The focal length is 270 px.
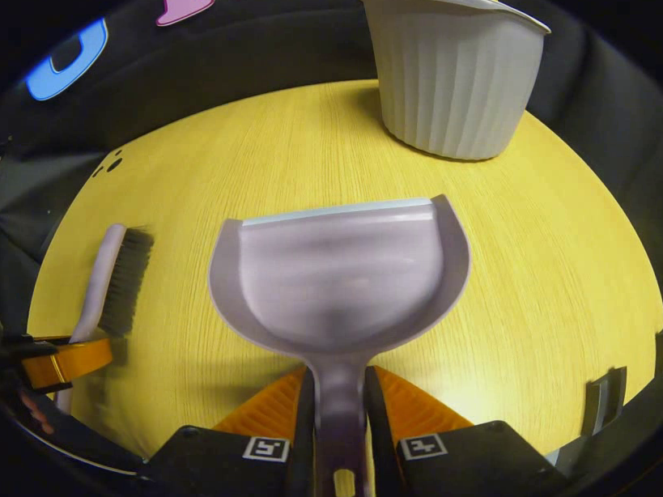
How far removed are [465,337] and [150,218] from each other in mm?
414

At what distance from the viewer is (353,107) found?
0.385 meters

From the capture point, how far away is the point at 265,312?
190mm

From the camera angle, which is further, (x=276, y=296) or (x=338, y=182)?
(x=338, y=182)

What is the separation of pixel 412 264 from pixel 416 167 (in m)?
0.160

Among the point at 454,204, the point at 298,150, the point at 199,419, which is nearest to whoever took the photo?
the point at 199,419

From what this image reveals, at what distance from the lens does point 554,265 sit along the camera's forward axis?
0.193 metres

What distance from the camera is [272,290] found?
0.199m

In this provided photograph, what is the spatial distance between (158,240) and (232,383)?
22.9 centimetres

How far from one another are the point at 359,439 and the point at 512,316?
17.0cm

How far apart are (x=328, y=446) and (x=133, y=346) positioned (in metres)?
0.247

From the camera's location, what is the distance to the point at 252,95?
18.78 inches

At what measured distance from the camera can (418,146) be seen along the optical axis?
0.296m

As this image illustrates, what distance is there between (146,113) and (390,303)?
0.701 m

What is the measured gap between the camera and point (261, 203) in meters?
0.282

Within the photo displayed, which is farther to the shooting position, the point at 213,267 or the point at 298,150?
the point at 298,150

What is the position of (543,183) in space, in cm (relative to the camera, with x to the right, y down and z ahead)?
(28.5, -10.5, 25.3)

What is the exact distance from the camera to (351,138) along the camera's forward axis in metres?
0.331

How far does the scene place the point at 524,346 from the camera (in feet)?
0.522

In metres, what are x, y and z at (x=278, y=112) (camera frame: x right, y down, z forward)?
(-0.098, -0.286, 0.410)

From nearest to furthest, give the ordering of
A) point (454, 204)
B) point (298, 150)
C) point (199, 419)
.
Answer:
point (199, 419) < point (454, 204) < point (298, 150)

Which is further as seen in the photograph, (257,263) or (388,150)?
(388,150)

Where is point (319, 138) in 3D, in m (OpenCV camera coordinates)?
(-0.017, -0.178, 0.340)
